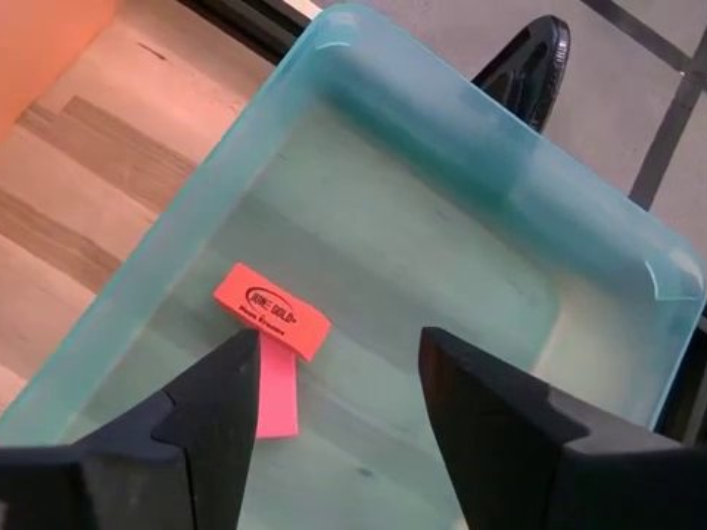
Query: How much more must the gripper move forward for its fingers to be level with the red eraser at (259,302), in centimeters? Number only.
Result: 9.2
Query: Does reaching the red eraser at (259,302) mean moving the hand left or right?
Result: left
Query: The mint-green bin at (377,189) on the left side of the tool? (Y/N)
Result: N
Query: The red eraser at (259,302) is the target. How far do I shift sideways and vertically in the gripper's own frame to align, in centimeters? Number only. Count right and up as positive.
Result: [-2.8, -3.2]
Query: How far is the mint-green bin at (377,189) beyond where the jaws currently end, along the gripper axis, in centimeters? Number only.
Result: 14.0
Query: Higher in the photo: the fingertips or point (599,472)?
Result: the fingertips
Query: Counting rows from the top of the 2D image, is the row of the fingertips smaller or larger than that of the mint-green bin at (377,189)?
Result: larger
